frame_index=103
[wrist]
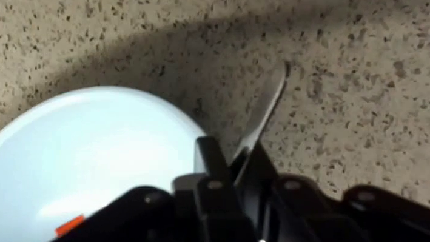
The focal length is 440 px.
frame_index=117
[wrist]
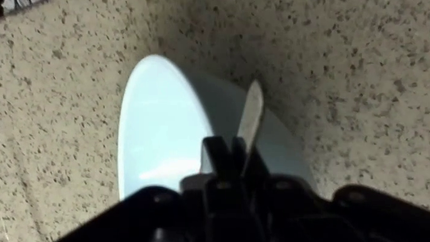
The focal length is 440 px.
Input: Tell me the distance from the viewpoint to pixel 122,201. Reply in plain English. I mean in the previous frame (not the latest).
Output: The distance from the camera to pixel 122,201 is 117 mm.
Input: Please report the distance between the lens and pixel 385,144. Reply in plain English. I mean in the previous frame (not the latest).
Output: In camera coordinates, pixel 385,144 has a depth of 267 mm.
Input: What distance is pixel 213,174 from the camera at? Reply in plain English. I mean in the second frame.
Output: The distance between the lens and pixel 213,174 is 141 mm.
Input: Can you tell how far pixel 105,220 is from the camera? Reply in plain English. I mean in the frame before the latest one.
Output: The depth at pixel 105,220 is 107 mm.
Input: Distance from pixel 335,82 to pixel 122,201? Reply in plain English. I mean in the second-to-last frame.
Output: The 3D distance between pixel 122,201 and pixel 335,82 comes to 177 mm.
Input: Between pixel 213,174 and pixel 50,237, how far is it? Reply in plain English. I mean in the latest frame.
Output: Between pixel 50,237 and pixel 213,174, the distance is 261 mm.
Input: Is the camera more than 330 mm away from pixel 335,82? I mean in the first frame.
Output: No
